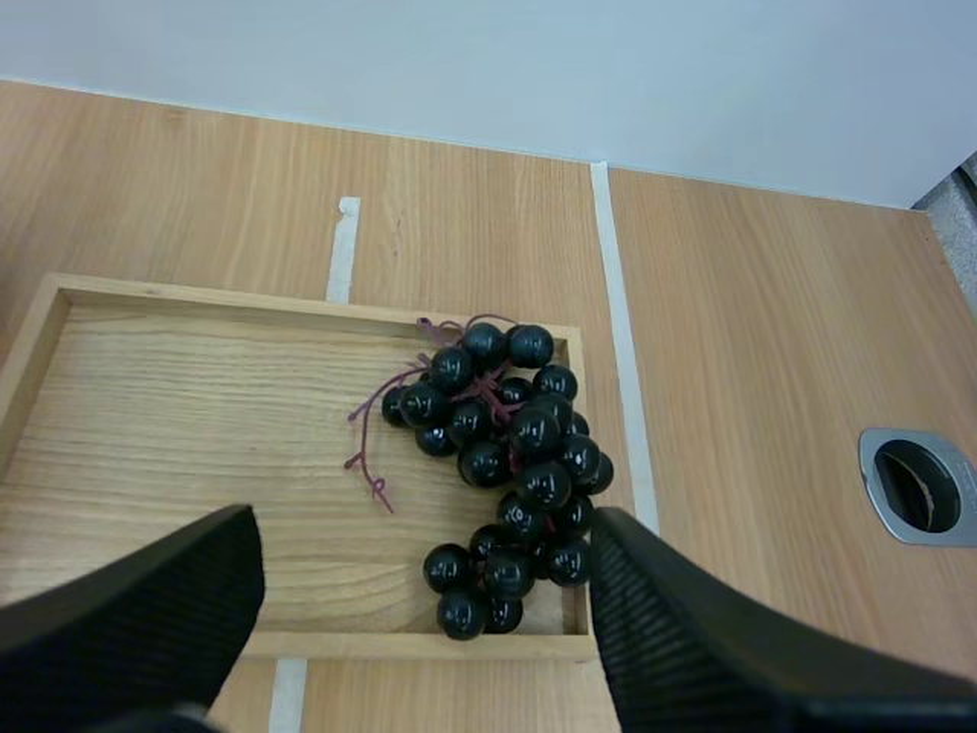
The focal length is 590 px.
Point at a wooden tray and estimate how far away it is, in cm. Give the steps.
Position in the image: (161, 405)
Opposite edges: (283, 656), (318, 303)
Span in pixels = sqrt((318 - 283)^2 + (656 - 303)^2) = 355 px
Physical span: about 15.7 cm
Depth = focal length * physical span / span in pixels = 590 * 15.7 / 355 = 26.1 cm
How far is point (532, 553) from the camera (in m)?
0.236
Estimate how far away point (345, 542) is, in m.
0.257
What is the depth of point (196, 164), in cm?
34.5
